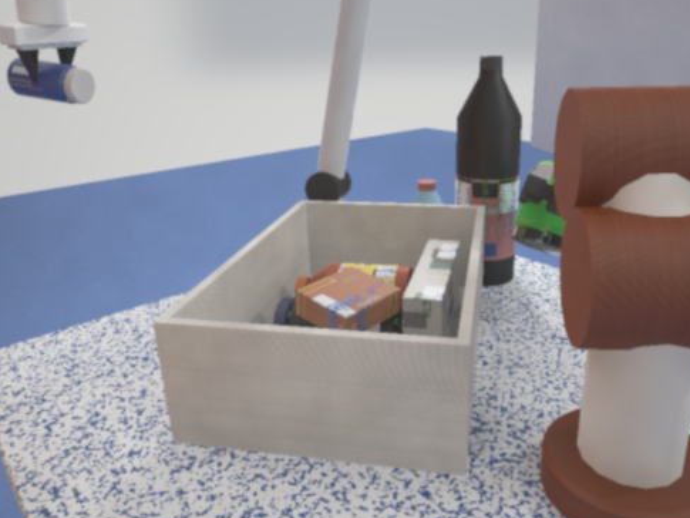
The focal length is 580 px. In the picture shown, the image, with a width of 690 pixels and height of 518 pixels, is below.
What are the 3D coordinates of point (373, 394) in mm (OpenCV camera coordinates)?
(23, 108, 465)

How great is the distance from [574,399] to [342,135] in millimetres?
461

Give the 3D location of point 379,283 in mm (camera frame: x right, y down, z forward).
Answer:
(36, 26, 611)

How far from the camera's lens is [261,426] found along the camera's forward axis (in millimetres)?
505

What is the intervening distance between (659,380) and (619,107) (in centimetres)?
18.1

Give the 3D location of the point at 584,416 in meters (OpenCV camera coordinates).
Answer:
(0.178, 0.117, 0.425)

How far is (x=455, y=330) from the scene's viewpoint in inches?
27.25

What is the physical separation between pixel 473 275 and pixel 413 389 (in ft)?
0.481

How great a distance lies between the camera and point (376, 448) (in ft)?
1.587

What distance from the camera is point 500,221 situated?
779 millimetres

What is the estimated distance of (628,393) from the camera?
38.0 cm

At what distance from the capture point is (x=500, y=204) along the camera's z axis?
0.770m

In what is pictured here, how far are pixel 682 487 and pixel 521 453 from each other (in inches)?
5.04

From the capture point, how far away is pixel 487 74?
738 millimetres

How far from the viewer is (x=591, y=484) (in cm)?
40.6

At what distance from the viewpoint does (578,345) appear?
37.7 cm
